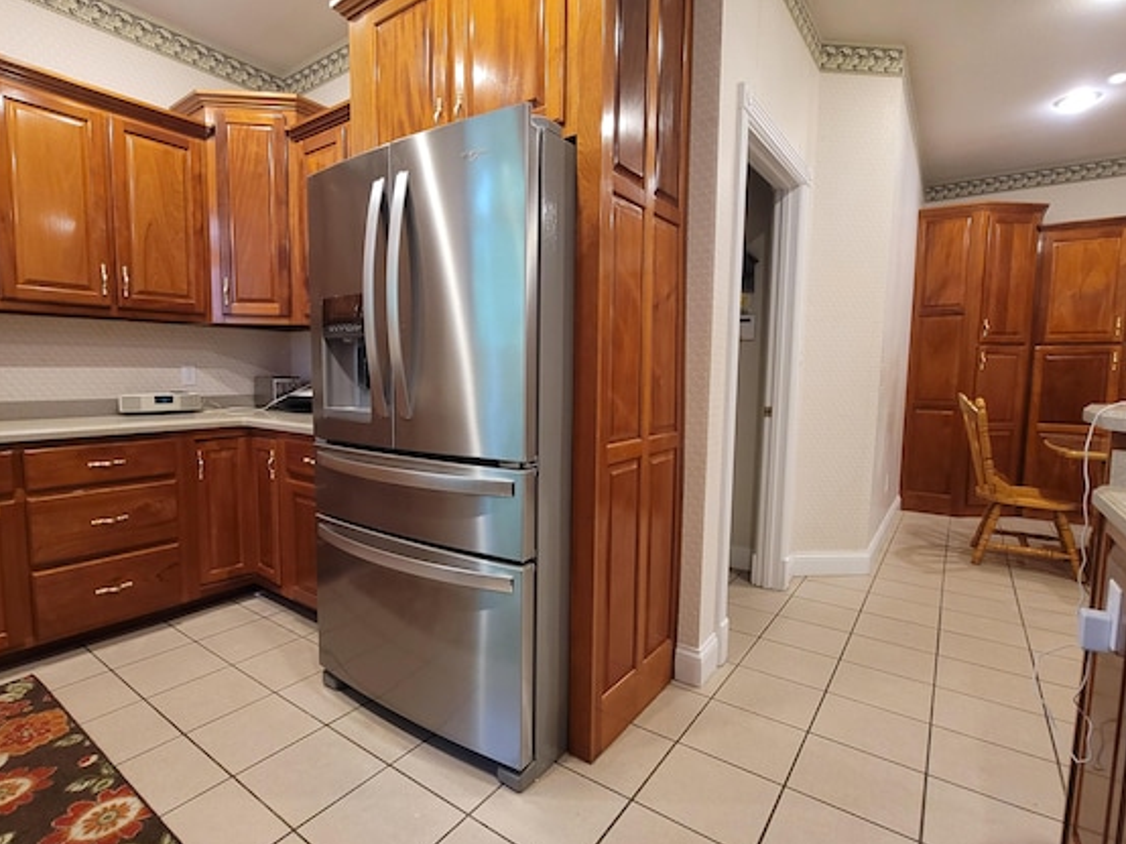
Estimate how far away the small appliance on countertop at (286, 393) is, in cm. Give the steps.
Edges: (254, 392), (312, 394)
Actual size ≈ 35.2 cm
Apparent size = √((312 - 254)² + (394 - 392)²) = 58 px
Focal length ≈ 570 px
Depth = focal length × actual size / apparent size = 570 × 35.2 / 58 = 345.9 cm
